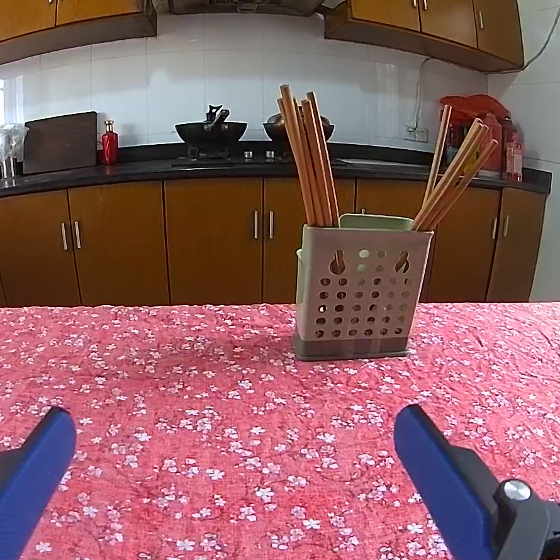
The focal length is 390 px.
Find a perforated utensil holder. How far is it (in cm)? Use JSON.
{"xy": [362, 272], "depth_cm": 36.3}
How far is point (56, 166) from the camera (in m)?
1.76
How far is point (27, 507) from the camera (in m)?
0.07
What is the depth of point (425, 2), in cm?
129.6
